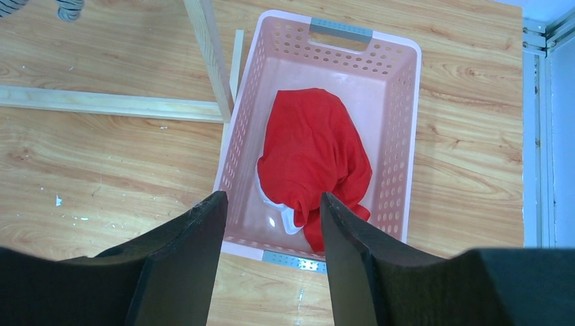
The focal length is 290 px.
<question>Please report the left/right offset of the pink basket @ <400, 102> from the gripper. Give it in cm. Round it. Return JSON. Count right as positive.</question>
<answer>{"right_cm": 16}</answer>
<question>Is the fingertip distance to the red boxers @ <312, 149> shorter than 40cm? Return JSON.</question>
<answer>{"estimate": true}</answer>
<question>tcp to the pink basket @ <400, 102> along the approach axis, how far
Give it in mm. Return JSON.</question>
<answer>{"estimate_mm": 226}</answer>
